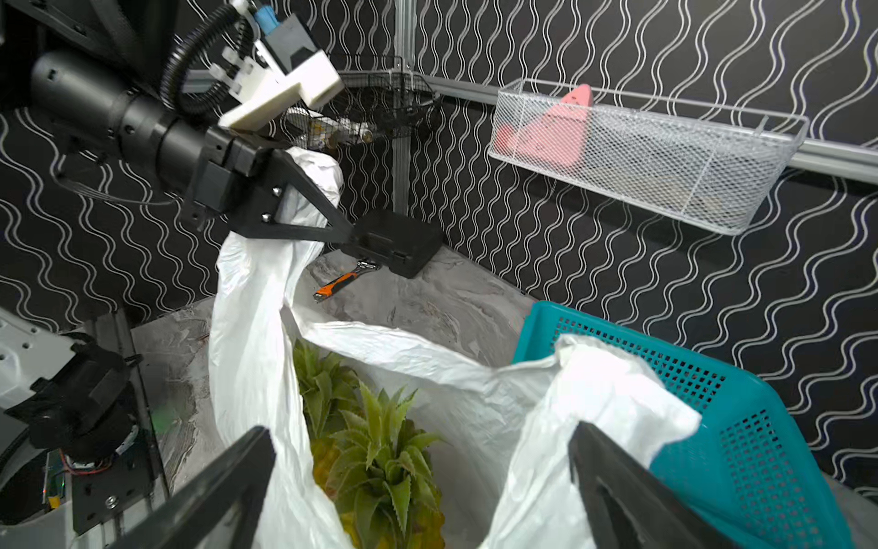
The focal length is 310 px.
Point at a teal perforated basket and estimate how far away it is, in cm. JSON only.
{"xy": [742, 471], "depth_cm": 43.5}
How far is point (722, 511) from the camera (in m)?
0.41
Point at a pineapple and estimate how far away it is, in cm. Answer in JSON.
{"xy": [385, 496], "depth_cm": 23.1}
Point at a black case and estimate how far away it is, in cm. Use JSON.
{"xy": [398, 241], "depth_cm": 81.4}
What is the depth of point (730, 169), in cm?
39.3
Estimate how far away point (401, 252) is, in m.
0.77
